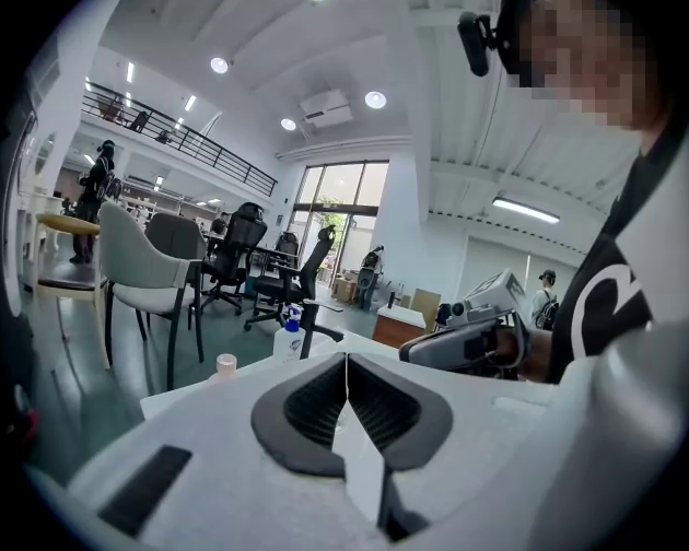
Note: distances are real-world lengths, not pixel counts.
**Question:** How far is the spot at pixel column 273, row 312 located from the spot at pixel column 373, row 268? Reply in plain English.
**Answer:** Going straight from the spot at pixel column 273, row 312 to the spot at pixel column 373, row 268 covers 2.22 meters.

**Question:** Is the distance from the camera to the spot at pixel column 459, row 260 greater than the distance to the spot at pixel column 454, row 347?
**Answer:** yes

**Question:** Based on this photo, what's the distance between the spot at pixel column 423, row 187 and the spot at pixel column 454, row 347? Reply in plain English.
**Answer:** The spot at pixel column 423, row 187 and the spot at pixel column 454, row 347 are 3.02 meters apart.

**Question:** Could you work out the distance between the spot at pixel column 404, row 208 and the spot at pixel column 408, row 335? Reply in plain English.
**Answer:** Going straight from the spot at pixel column 404, row 208 to the spot at pixel column 408, row 335 covers 3.79 meters.

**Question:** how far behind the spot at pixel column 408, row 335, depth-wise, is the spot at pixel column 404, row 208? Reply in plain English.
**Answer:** The difference in camera distance, the spot at pixel column 404, row 208 minus the spot at pixel column 408, row 335, is 2.82 meters.

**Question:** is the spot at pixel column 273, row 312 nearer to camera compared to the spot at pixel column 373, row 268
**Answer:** yes

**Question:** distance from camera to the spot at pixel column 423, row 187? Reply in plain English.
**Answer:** Looking through the camera, the spot at pixel column 423, row 187 is about 2.41 meters away.

